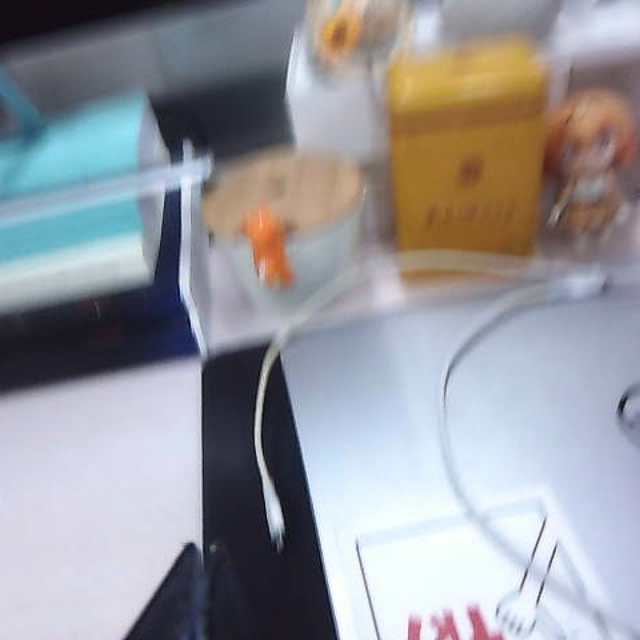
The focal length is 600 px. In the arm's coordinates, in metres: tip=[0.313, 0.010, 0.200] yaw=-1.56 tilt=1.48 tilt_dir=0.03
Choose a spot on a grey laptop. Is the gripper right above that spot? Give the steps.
Grey laptop: at (472, 455)
Going straight down, the gripper lands: below the picture
Error right in the picture ≈ 0.071 m
Error up in the picture ≈ 0.130 m
Picture right, in the arm's axes = (cos(yaw), sin(yaw)) = (cos(-1.56), sin(-1.56)) = (0.011, -1.000)
Picture up, in the arm's axes = (-sin(yaw), cos(yaw)) = (1.000, 0.011)
Move = error right · picture right + error up · picture up = 0.071 · (0.011, -1.000) + 0.130 · (1.000, 0.011) = (0.131, -0.070) m
Target = tip + move = (0.313, 0.010) + (0.131, -0.070) = (0.444, -0.060) m
Length of the move = √(0.131² + (-0.070)²) = 0.149 m
Lined up (within 0.02 m)? 0.149 ≥ 0.02, so no
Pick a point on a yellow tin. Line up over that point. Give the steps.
Yellow tin: at (466, 148)
Going straight down, the gripper lands: below the picture
Error right in the picture ≈ 0.106 m
Error up in the picture ≈ 0.281 m
Picture right, in the arm's axes = (cos(yaw), sin(yaw)) = (cos(-1.56), sin(-1.56)) = (0.011, -1.000)
Picture up, in the arm's axes = (-sin(yaw), cos(yaw)) = (1.000, 0.011)
Move = error right · picture right + error up · picture up = 0.106 · (0.011, -1.000) + 0.281 · (1.000, 0.011) = (0.282, -0.103) m
Target = tip + move = (0.313, 0.010) + (0.282, -0.103) = (0.595, -0.093) m
Length of the move = √(0.282² + (-0.103)²) = 0.300 m
Lined up before moving (within 0.02 m)? 0.300 ≥ 0.02, so no
